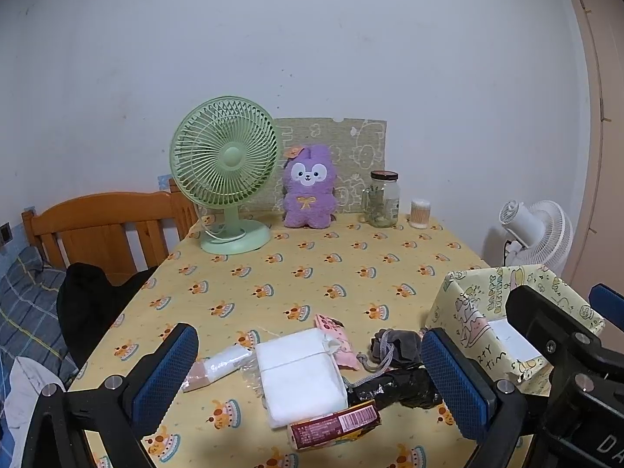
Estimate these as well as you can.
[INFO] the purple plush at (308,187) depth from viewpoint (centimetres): 65.3
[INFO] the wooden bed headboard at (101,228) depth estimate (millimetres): 739
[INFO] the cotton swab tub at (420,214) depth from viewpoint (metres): 0.669
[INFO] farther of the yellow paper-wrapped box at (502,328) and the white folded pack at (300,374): yellow paper-wrapped box
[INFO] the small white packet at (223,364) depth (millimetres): 277
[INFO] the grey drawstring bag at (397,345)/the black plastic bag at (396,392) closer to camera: black plastic bag
